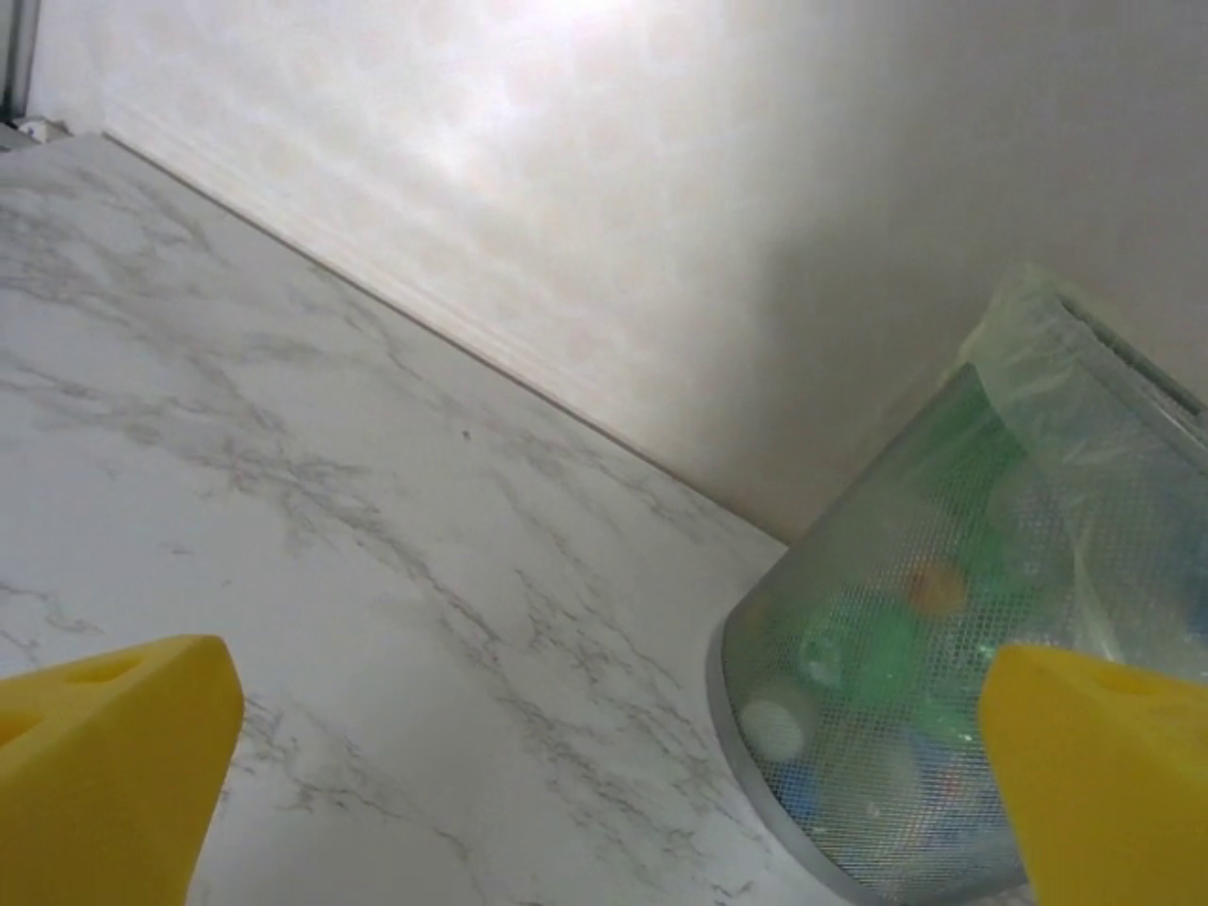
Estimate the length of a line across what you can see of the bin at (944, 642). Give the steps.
Real size: about 36.7 cm
Edges: (794, 855), (1184, 389)
Size in pixels = sqrt((1184 - 794)^2 + (855 - 389)^2) = 608 px
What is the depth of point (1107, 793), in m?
0.073
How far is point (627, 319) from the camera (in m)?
0.553
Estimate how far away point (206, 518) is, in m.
0.352
